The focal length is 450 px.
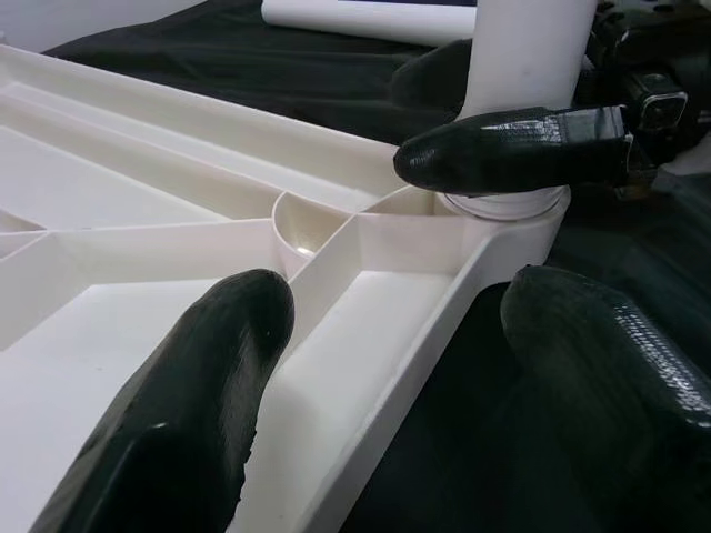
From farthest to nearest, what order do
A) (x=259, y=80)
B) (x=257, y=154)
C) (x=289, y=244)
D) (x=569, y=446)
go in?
(x=259, y=80) → (x=257, y=154) → (x=289, y=244) → (x=569, y=446)

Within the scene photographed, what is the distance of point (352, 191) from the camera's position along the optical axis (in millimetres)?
213

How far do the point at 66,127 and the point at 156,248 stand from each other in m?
0.132

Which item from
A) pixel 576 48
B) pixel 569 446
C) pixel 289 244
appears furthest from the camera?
pixel 289 244

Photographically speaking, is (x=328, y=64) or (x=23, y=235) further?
(x=328, y=64)

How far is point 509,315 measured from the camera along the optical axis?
98 millimetres

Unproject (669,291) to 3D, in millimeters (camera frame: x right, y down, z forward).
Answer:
(113, 10, 165)

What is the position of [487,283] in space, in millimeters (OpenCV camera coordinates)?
(48, 7, 172)

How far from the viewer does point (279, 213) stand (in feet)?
0.575

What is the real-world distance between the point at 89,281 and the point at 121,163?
3.02 inches

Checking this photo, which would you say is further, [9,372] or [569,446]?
[9,372]

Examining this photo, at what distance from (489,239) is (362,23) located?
29.5cm

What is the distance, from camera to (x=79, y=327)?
17.0 cm

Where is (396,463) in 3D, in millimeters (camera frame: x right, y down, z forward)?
(10, 57, 129)

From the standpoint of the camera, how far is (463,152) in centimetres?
14.4

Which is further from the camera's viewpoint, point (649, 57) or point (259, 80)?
point (259, 80)

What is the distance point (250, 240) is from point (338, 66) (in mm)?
223

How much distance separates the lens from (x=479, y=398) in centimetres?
14.3

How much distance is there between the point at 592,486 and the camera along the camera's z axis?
0.231ft

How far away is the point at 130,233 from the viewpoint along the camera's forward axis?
6.79 inches

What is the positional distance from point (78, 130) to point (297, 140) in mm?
128

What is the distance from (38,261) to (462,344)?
15.9cm

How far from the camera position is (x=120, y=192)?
0.735 ft
